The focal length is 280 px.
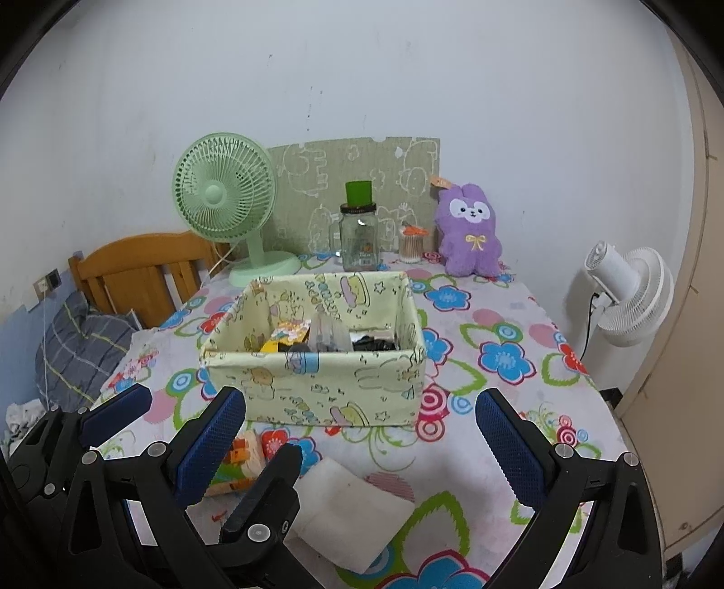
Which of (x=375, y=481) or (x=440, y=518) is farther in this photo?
(x=375, y=481)

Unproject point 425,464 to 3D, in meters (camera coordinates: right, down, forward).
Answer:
(0.059, 0.138, 0.218)

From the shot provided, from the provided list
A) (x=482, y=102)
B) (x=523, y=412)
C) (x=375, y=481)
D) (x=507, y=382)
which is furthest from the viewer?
(x=482, y=102)

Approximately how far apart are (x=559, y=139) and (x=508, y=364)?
0.611 metres

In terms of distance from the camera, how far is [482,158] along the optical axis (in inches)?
21.23

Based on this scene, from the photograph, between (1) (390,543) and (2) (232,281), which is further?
(2) (232,281)

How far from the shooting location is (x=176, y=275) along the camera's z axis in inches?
28.89

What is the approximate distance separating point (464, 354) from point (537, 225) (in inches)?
19.82

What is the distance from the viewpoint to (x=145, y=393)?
12.7cm

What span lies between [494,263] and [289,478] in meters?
0.551

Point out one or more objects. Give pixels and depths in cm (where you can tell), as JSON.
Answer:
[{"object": "floral table", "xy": [507, 390]}, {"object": "fabric box", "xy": [317, 385], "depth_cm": 22.5}]

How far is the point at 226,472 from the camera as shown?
189mm

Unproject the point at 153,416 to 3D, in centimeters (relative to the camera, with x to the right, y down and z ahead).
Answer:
(-26.1, 13.4, 26.1)

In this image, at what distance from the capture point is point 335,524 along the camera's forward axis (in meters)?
0.156

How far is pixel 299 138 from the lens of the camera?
55.4 cm

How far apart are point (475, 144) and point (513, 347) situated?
0.474 m

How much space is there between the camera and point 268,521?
0.065m

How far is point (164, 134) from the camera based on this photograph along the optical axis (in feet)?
1.736
